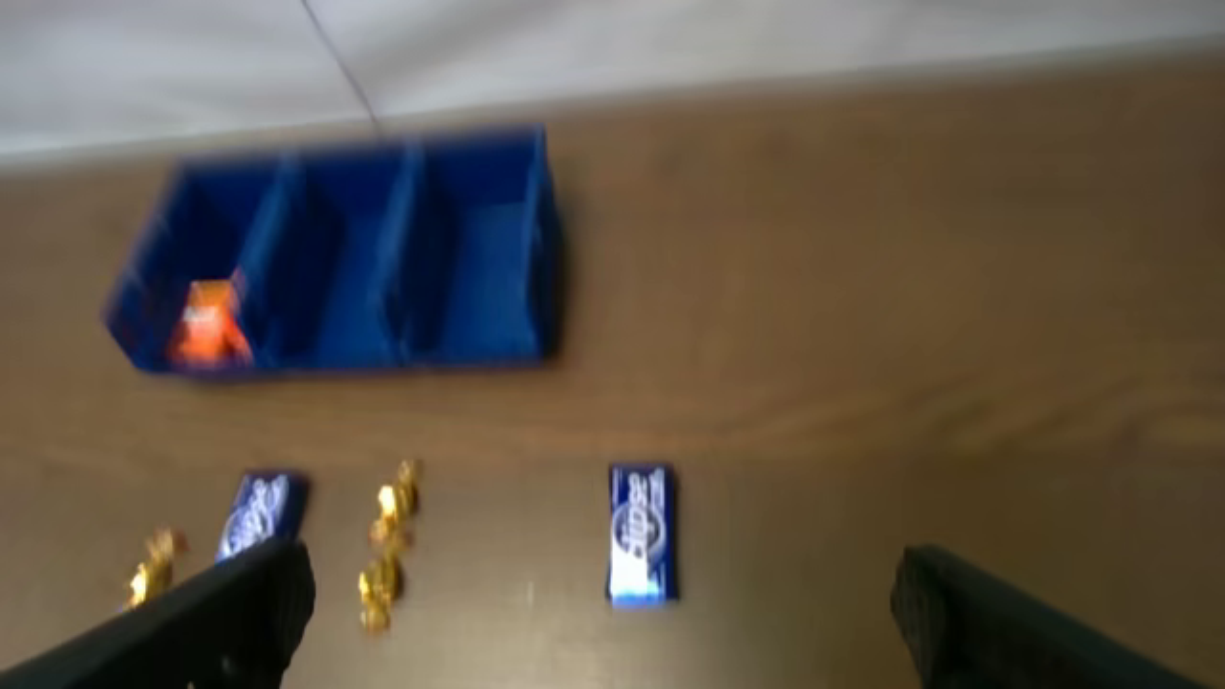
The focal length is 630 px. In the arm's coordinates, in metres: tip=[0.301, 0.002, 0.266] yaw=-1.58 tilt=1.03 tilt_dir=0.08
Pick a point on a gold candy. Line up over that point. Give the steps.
Gold candy: pixel (152, 567)
Going straight down, the gripper lands at: (681, 666)
Offset right in the image ≈ -0.343 m
Offset up in the image ≈ 0.051 m
Image right, in the arm's axes = (cos(yaw), sin(yaw)) = (cos(-1.58), sin(-1.58)) = (-0.009, -1.000)
Image up, in the arm's axes = (-sin(yaw), cos(yaw)) = (1.000, -0.009)
Move = offset right × image right + offset up × image up = -0.343 × (-0.009, -1.000) + 0.051 × (1.000, -0.009) = (0.054, 0.343) m
Target = tip + move = (0.301, 0.002) + (0.054, 0.343) = (0.355, 0.345) m
Length of the move = √(0.054² + 0.343²) = 0.347 m
Lined up to begin with (within 0.02 m)? 0.347 ≥ 0.02, so no
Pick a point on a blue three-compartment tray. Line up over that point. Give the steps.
Blue three-compartment tray: pixel (487, 305)
Going straight down, the gripper lands at: (681, 666)
Offset right in the image ≈ -0.138 m
Offset up in the image ≈ 0.241 m
Image right, in the arm's axes = (cos(yaw), sin(yaw)) = (cos(-1.58), sin(-1.58)) = (-0.009, -1.000)
Image up, in the arm's axes = (-sin(yaw), cos(yaw)) = (1.000, -0.009)
Move = offset right × image right + offset up × image up = -0.138 × (-0.009, -1.000) + 0.241 × (1.000, -0.009) = (0.242, 0.136) m
Target = tip + move = (0.301, 0.002) + (0.242, 0.136) = (0.543, 0.138) m
Length of the move = √(0.242² + 0.136²) = 0.278 m
Lined up to begin with (within 0.02 m)? 0.278 ≥ 0.02, so no
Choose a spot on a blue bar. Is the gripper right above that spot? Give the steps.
Blue bar: pixel (259, 515)
Going straight down, the gripper lands at: (681, 666)
Offset right in the image ≈ -0.257 m
Offset up in the image ≈ 0.077 m
Image right, in the arm's axes = (cos(yaw), sin(yaw)) = (cos(-1.58), sin(-1.58)) = (-0.009, -1.000)
Image up, in the arm's axes = (-sin(yaw), cos(yaw)) = (1.000, -0.009)
Move = offset right × image right + offset up × image up = -0.257 × (-0.009, -1.000) + 0.077 × (1.000, -0.009) = (0.079, 0.256) m
Target = tip + move = (0.301, 0.002) + (0.079, 0.256) = (0.380, 0.258) m
Length of the move = √(0.079² + 0.256²) = 0.268 m
Lined up (within 0.02 m)? 0.268 ≥ 0.02, so no
